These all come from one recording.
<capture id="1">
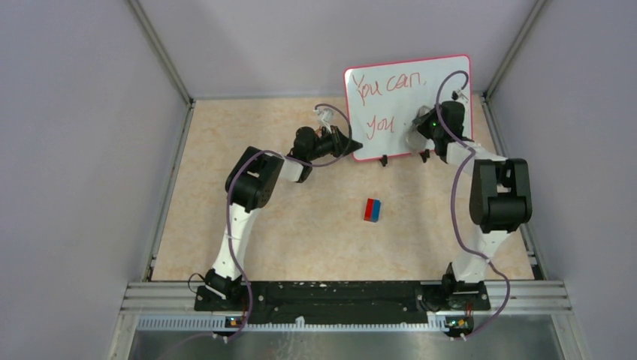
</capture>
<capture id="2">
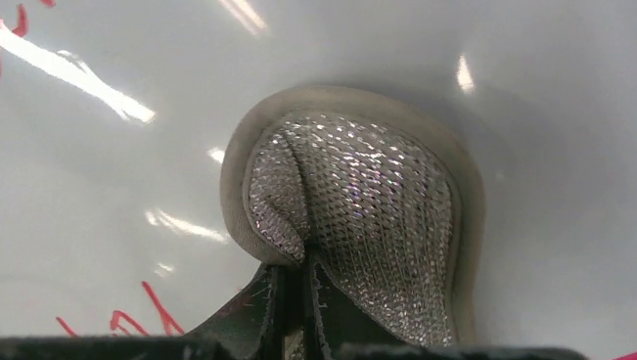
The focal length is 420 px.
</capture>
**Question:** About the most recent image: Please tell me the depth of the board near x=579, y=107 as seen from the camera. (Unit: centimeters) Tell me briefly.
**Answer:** About 10.4 cm from the camera.

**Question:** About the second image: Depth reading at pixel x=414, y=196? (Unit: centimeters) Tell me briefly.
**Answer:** About 12.5 cm.

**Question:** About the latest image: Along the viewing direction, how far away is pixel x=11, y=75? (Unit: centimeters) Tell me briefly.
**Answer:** Its depth is about 14.0 cm.

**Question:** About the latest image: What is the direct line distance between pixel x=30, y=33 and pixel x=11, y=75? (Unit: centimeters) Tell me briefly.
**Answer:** That's roughly 1.9 cm.

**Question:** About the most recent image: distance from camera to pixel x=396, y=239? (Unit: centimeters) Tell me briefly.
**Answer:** Around 13.1 cm.

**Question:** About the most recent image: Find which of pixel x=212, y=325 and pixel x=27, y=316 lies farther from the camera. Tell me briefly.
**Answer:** I'd go with pixel x=27, y=316.

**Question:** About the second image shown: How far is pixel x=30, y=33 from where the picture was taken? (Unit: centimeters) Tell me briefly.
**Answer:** Approximately 13.1 cm.

